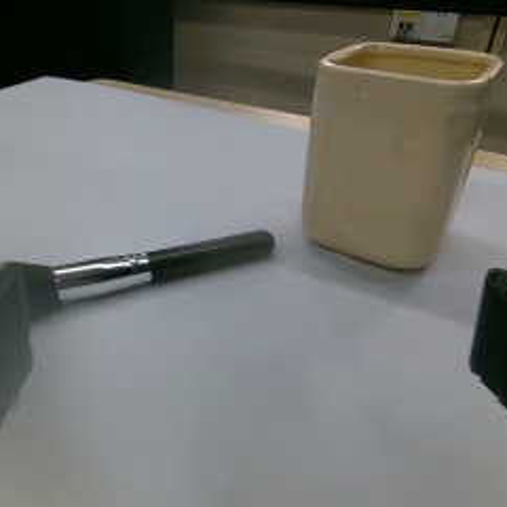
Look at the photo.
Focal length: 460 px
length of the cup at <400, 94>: 12.9 cm
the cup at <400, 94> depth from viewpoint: 21.3 cm
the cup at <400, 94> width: 8.2 cm
